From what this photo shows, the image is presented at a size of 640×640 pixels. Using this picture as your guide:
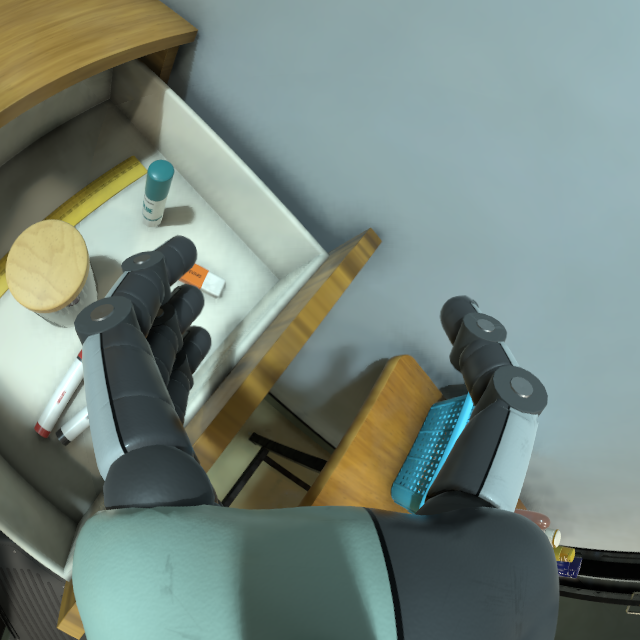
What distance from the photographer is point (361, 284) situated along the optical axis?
361mm

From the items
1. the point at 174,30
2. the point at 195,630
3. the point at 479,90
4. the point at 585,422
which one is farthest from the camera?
the point at 585,422

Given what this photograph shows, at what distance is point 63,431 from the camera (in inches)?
8.36

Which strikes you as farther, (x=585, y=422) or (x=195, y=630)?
(x=585, y=422)

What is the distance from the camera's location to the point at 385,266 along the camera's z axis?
319 millimetres

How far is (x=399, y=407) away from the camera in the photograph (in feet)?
1.154

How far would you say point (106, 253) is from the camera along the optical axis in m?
0.277

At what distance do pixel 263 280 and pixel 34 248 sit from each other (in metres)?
0.258

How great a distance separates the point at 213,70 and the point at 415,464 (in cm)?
47.6

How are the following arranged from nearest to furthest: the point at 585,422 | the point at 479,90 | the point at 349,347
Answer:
the point at 479,90 → the point at 585,422 → the point at 349,347

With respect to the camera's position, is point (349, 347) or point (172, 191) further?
point (349, 347)

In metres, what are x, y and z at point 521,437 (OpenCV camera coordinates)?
(0.054, 0.031, 0.068)

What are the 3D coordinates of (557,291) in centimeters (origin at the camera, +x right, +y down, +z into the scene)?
(20.4, -2.5, 21.6)

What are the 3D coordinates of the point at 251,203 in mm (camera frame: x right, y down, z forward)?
(-72, -122, 308)

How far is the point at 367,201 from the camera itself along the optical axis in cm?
27.1

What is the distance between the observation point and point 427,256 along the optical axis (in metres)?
0.278

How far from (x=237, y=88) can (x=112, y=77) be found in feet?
0.667

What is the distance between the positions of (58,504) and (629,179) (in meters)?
0.551

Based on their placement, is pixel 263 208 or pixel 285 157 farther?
pixel 263 208

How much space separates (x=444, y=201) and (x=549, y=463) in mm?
476

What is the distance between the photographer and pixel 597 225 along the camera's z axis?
0.516 feet

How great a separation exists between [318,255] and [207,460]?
0.713 ft

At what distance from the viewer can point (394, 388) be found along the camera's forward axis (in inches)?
13.86
